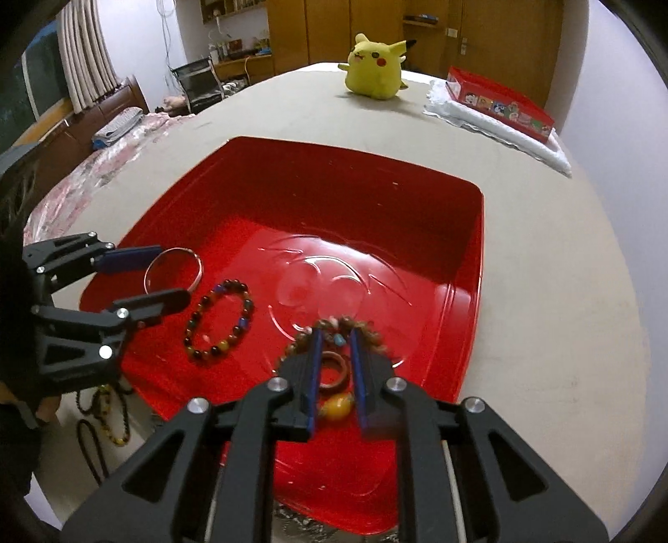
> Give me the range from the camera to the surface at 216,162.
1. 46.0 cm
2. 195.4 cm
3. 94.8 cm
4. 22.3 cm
4. 22.3 cm
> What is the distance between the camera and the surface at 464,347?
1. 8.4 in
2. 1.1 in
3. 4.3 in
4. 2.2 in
3. 4.3 in
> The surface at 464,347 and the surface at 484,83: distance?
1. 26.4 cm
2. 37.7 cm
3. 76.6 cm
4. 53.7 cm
3. 76.6 cm
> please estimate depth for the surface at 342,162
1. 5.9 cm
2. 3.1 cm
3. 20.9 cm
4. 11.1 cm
3. 20.9 cm
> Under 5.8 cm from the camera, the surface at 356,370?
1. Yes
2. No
2. No
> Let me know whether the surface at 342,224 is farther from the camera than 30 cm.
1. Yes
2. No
2. No
